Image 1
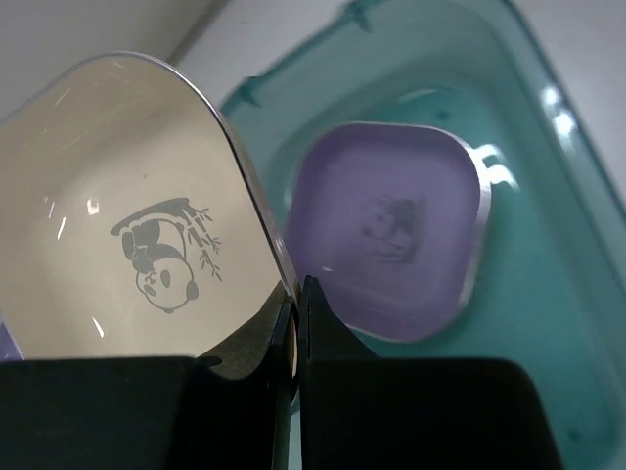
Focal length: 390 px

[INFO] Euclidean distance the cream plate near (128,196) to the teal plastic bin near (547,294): 10.1 inches.
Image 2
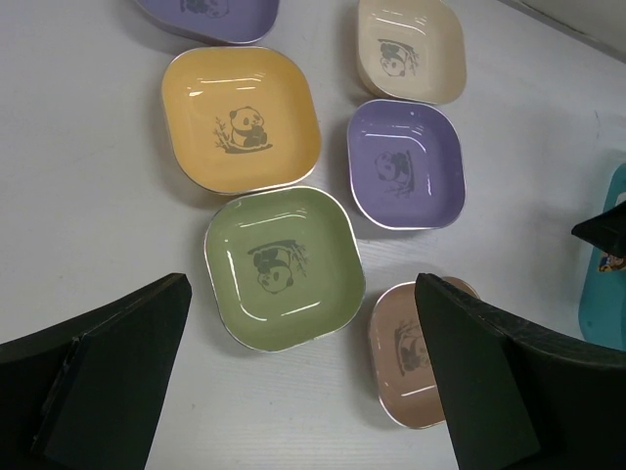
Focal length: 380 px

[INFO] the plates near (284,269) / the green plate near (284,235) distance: 1.4 inches.
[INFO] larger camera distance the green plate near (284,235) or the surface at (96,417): The green plate near (284,235).
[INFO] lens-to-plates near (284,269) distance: 15.0 inches.
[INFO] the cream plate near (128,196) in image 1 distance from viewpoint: 7.1 inches.
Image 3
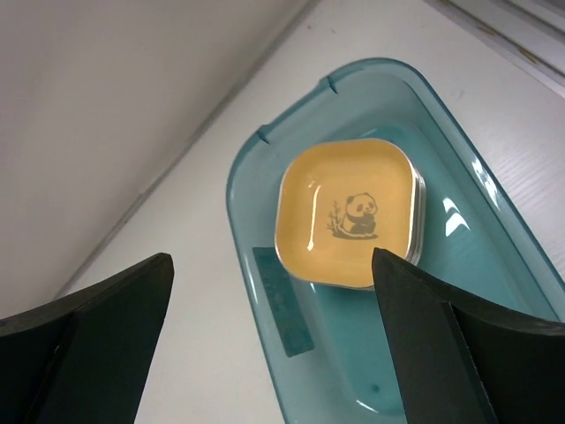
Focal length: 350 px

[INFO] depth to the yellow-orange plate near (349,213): 13.8 inches.
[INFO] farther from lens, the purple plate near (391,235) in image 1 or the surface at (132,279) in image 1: The purple plate near (391,235) in image 1.
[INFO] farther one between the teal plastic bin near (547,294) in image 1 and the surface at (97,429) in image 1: The teal plastic bin near (547,294) in image 1.
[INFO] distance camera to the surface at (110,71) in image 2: 14.0 inches.
